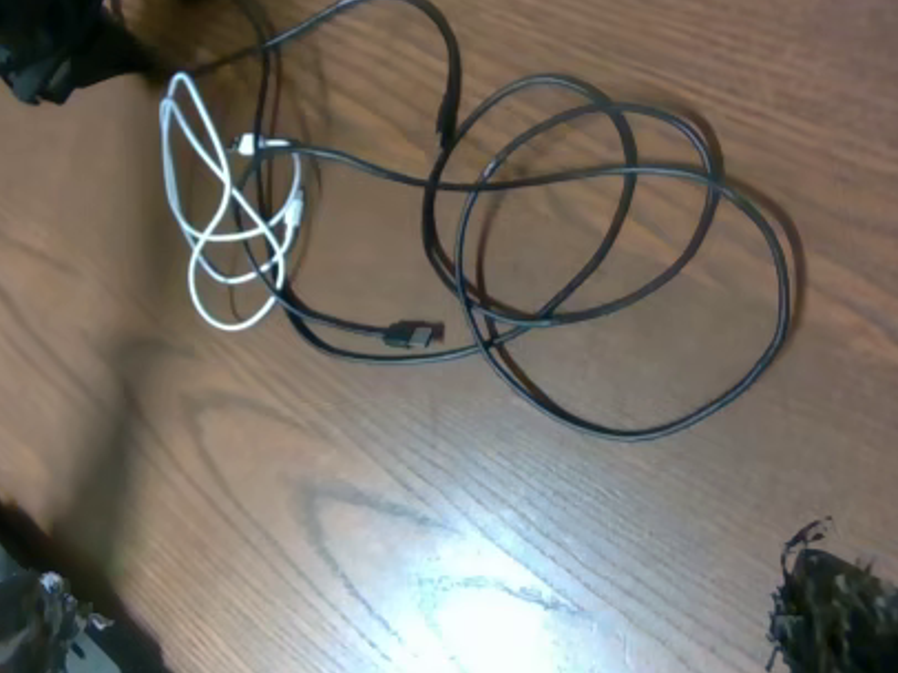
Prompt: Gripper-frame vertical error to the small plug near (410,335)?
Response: down 3.5 inches

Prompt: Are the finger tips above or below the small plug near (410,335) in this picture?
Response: below

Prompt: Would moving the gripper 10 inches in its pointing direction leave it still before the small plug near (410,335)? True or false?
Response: true

